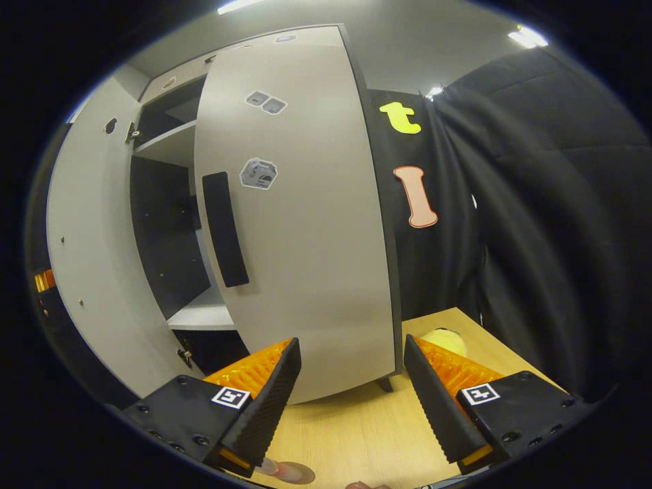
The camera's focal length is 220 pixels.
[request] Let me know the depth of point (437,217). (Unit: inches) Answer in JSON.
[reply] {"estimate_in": 34.3}
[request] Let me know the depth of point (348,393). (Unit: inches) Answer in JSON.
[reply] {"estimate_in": 17.9}
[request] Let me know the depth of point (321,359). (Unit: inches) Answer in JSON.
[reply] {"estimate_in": 12.4}
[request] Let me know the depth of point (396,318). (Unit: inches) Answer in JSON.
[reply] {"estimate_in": 13.8}
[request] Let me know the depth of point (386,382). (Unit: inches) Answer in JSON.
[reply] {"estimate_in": 17.7}
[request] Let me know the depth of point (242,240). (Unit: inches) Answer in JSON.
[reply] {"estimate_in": 10.1}
